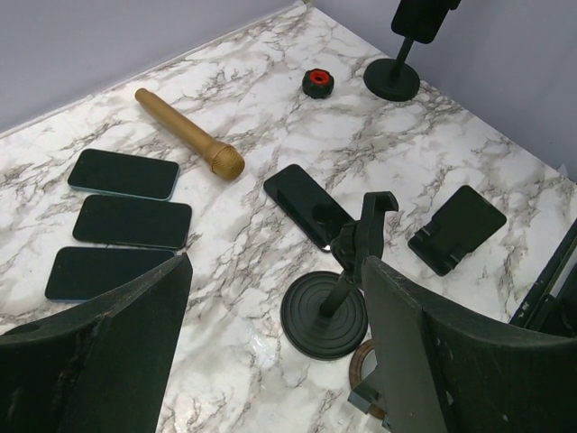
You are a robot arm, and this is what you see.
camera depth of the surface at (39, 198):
0.489 m.
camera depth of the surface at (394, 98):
0.671 m.
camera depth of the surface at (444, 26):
0.674 m.
